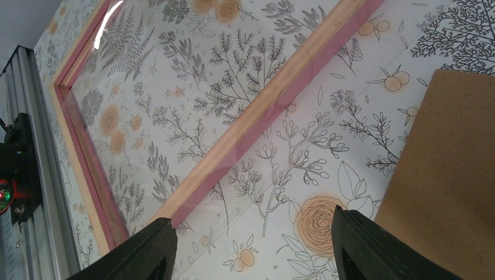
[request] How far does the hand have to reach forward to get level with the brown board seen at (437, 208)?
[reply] 4.0 cm forward.
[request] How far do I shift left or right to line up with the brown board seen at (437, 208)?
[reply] Maybe 10.2 cm to the right.
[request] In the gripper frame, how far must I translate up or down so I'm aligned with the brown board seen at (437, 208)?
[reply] Go 2.1 cm down.
